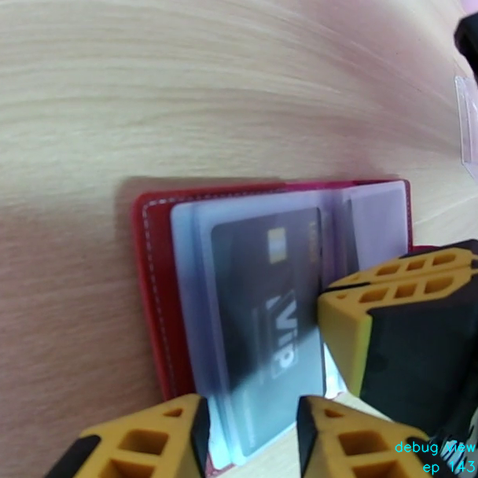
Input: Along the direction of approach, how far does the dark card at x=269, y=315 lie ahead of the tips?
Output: About 3 cm.
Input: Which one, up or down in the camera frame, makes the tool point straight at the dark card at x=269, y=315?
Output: Up.
